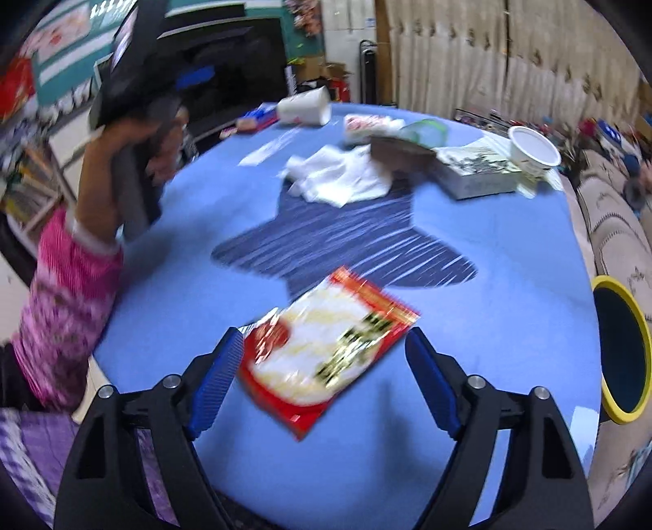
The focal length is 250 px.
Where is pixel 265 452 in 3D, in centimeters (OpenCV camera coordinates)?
(-3.3, 10.6, 11.1)

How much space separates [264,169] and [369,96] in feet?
7.752

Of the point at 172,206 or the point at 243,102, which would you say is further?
the point at 243,102

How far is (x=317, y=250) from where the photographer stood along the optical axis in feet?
0.683

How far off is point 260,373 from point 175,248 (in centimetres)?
17.4

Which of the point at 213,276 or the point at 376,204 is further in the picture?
the point at 376,204

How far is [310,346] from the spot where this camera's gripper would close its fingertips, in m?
0.016

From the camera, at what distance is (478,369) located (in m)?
0.131

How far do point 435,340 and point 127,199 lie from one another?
252 millimetres

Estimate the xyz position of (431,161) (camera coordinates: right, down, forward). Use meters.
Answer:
(0.123, -0.120, 0.250)

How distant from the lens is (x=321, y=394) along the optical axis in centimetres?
12.1

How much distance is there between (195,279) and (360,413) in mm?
169

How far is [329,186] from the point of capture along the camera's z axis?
252mm

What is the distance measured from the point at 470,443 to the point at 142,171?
24.9cm

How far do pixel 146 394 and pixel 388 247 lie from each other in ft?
0.632

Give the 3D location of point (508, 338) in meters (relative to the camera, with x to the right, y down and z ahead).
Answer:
(0.134, 0.052, 0.140)

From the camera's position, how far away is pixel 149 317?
0.578 feet

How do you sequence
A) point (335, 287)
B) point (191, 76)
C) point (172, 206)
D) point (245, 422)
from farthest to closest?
point (172, 206) > point (191, 76) > point (335, 287) > point (245, 422)

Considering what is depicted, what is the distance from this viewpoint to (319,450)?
0.112 meters

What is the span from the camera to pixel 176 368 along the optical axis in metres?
0.147

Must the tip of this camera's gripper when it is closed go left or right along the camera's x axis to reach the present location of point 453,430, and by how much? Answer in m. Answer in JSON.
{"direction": "right", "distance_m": 0.039}

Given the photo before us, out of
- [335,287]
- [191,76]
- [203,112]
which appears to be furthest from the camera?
[203,112]

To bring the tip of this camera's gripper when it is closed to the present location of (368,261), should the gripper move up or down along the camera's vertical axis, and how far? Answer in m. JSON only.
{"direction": "up", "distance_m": 0.041}

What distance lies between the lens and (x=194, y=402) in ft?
0.213

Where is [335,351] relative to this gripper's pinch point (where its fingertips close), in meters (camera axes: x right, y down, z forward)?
(0.005, 0.011, 0.006)

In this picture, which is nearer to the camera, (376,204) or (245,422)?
(245,422)

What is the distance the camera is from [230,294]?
186mm
